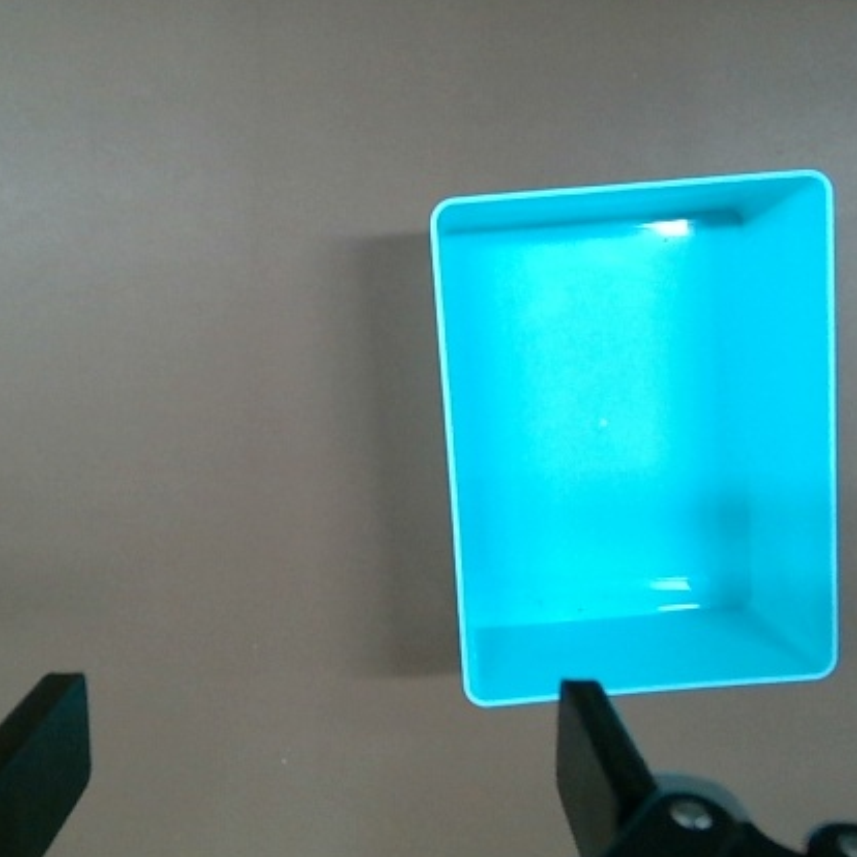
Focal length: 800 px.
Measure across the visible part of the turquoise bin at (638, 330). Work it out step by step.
Actual span ≈ 25.2 cm
Edges: (449, 452), (835, 424)
Span in the image = √((835 − 449)² + (452 − 424)²) = 387 px
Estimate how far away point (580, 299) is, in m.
0.582
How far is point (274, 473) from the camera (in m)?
0.598
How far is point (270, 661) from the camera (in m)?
0.616
